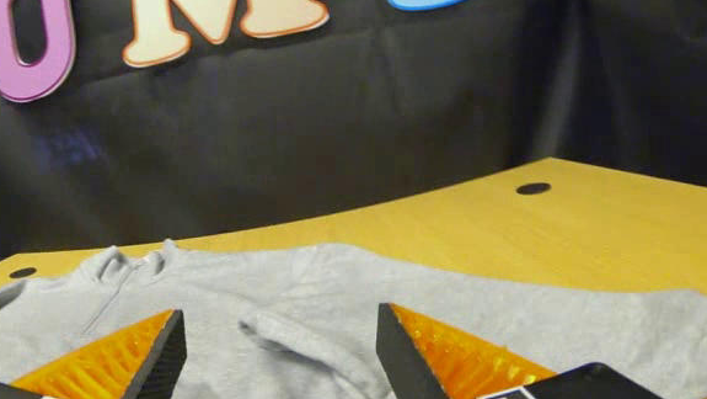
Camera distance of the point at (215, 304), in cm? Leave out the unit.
35.9
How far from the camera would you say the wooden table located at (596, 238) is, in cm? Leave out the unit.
38.7
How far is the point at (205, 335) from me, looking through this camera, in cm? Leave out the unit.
30.6
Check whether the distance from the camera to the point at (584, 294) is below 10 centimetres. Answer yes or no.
No
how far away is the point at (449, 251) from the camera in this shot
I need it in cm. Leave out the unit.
45.7
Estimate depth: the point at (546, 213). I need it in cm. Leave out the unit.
50.3
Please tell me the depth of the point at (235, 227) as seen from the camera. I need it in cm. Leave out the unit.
67.9
